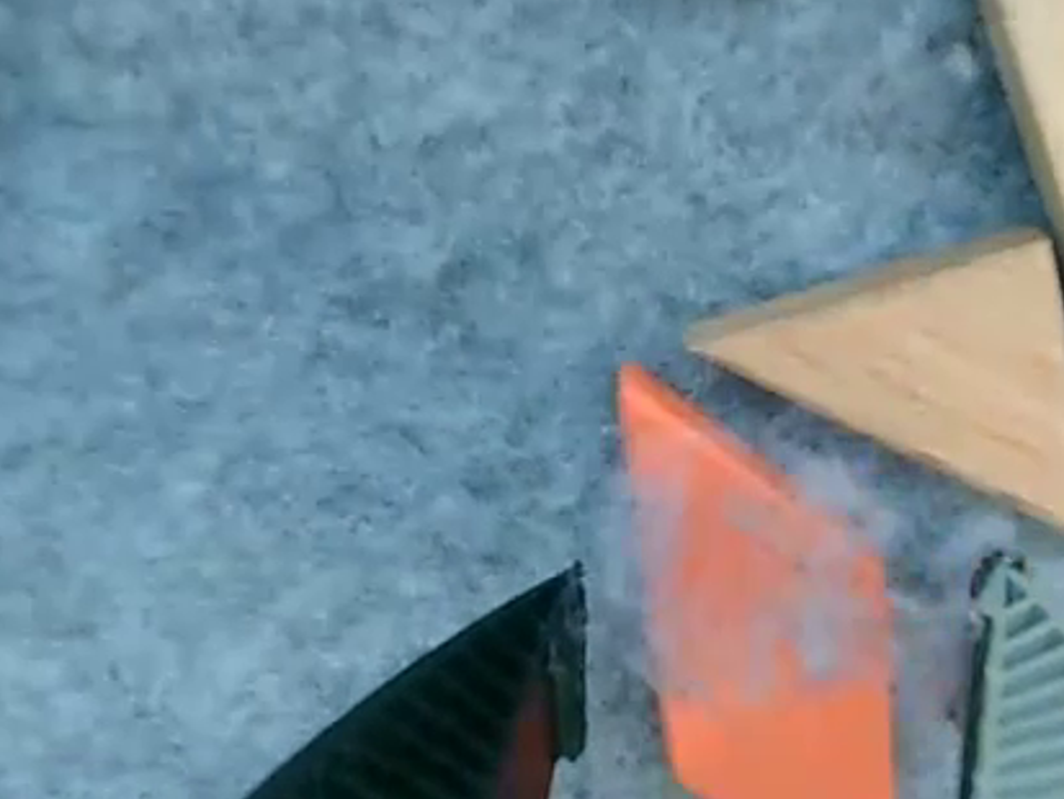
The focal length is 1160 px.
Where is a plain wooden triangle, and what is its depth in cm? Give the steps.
Pixel: (944, 367)
Edge pixels: (891, 447), (991, 238)
Span in pixels = √((991 - 891)² + (447 - 238)²) = 232 px
Physical span ≈ 2.1 cm
Distance = focal length · physical span / span in pixels = 1160 · 2.1 / 232 = 10.5 cm
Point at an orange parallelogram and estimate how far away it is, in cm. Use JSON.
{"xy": [763, 635], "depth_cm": 11.6}
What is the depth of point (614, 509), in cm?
12.3
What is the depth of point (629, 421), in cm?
11.1
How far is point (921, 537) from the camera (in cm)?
12.3
